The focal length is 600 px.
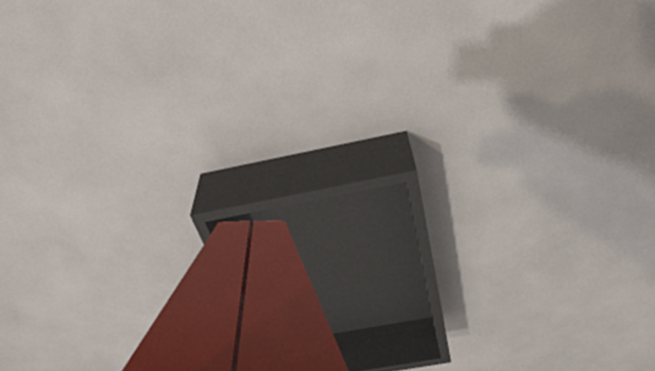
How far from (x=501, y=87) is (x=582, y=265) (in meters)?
0.13

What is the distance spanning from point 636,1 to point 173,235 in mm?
242

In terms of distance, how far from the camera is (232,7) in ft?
0.80

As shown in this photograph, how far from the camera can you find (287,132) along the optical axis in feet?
0.92

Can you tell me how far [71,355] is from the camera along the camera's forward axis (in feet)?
1.23

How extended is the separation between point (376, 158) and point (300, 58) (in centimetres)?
5.6

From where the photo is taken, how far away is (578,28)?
0.835ft

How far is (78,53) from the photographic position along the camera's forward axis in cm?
25.5

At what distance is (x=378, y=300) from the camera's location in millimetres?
348

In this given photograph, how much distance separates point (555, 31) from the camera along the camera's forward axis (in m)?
0.26

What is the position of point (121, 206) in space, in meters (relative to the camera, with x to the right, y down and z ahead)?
(-0.105, 0.011, 0.305)

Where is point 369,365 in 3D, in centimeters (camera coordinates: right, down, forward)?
(2.3, 10.1, 34.1)

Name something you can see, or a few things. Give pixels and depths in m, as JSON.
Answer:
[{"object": "tray", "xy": [348, 243], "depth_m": 0.320}]

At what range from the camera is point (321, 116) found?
277 mm
